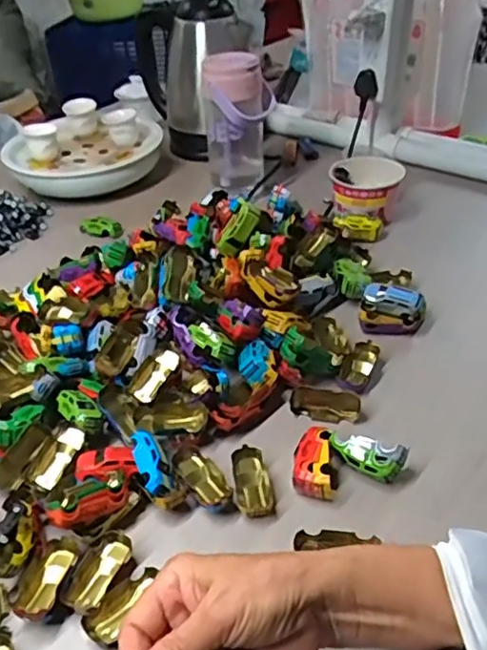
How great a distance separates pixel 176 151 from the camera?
1.13 m

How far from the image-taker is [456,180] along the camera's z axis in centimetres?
90.7

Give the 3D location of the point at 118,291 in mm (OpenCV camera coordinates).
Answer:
(-141, -36, 707)

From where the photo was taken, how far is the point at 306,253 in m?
0.76

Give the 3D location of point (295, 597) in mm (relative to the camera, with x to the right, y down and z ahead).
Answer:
(28, 147, 316)

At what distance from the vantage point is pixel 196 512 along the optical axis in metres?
0.49

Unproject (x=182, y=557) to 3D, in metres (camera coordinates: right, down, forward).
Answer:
(-0.036, 0.137, 0.348)

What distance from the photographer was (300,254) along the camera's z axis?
0.75 metres

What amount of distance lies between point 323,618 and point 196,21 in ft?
3.00

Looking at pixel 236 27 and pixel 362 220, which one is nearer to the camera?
pixel 362 220

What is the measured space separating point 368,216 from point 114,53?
2010 mm

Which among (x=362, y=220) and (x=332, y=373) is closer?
(x=332, y=373)

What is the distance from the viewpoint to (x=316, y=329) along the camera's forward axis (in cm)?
66.9

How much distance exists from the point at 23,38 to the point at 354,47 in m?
1.82

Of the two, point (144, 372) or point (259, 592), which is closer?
point (259, 592)

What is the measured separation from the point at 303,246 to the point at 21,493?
44.2cm

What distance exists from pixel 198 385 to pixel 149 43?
27.83 inches

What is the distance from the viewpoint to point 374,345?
2.063 feet

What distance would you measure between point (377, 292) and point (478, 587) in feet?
1.27

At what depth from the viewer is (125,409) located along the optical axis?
568 mm

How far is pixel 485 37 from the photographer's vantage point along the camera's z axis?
1.19 m

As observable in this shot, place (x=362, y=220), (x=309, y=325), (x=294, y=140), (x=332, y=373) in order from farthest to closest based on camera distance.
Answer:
(x=294, y=140)
(x=362, y=220)
(x=309, y=325)
(x=332, y=373)

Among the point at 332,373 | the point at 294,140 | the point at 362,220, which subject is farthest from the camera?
the point at 294,140
